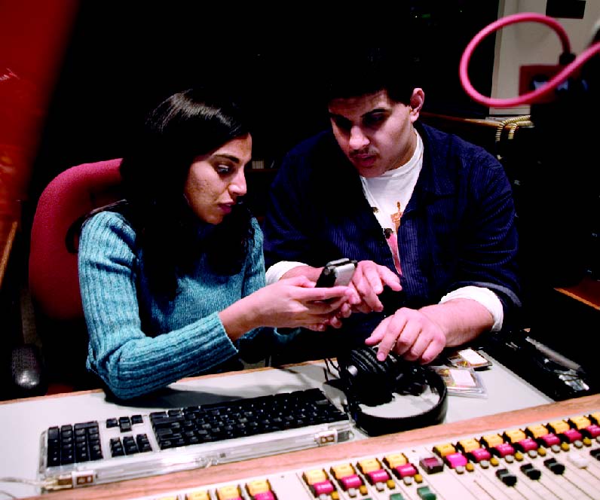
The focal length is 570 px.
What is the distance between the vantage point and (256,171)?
4.22 meters

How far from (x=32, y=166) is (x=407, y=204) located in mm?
2755

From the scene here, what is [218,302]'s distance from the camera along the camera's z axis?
162cm

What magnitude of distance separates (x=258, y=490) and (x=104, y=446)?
1.10ft

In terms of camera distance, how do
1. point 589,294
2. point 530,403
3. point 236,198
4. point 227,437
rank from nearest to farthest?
point 227,437 → point 530,403 → point 236,198 → point 589,294

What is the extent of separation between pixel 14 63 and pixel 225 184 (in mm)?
1562

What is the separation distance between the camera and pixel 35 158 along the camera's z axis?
363cm

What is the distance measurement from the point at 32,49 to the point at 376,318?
2048 millimetres

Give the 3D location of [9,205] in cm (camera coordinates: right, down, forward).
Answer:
(-171, -26, 335)

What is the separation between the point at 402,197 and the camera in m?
1.87

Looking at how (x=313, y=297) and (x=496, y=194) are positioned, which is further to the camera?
(x=496, y=194)

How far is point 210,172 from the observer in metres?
1.45

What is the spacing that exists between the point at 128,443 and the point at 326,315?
51 cm

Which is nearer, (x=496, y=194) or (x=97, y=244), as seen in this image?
(x=97, y=244)

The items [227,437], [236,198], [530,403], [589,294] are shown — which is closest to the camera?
[227,437]

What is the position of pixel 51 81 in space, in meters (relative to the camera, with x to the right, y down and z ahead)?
(-1.52, -1.03, 3.49)

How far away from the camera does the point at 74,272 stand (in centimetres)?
173

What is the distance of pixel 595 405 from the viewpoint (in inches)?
44.5

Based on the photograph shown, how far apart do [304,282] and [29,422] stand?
636 millimetres

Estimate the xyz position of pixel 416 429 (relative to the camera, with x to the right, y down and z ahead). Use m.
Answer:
(0.22, 0.34, 1.06)

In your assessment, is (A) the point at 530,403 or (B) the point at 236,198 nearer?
(A) the point at 530,403

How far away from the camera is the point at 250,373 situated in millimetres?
1386

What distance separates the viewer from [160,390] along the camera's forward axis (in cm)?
130
